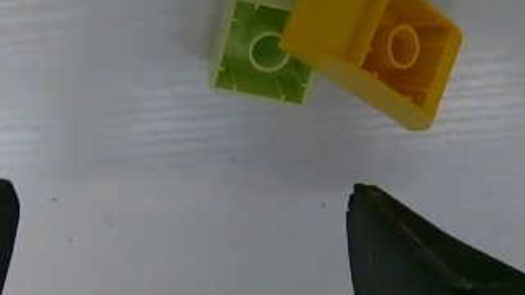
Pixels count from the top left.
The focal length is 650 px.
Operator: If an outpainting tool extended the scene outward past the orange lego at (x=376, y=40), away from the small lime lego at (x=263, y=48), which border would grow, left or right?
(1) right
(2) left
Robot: (1) right
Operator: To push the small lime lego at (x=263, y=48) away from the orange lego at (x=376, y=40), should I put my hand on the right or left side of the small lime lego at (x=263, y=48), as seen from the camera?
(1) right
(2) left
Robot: (1) right
